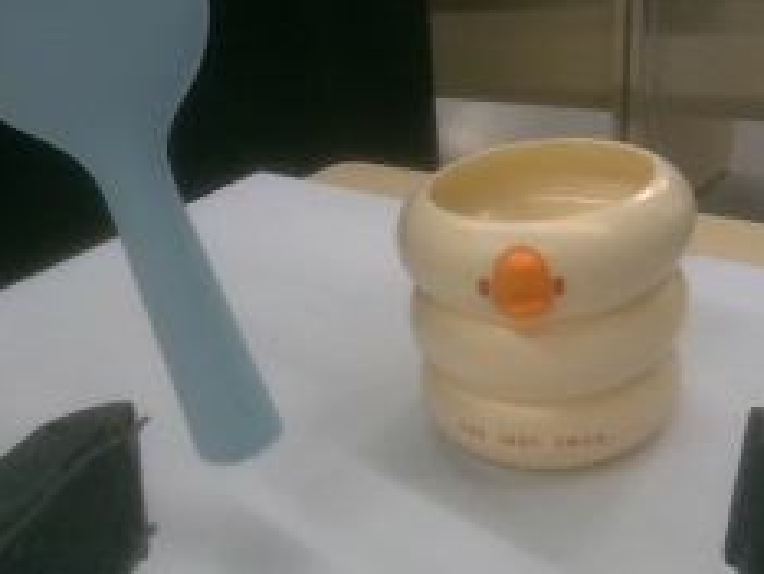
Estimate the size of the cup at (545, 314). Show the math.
Real size ≈ 12.9 cm
Edge pixels: (545, 142), (545, 467)
Size in pixels = 467 - 142 = 325 px
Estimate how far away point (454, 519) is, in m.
0.261
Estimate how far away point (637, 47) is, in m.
1.470
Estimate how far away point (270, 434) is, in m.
0.243
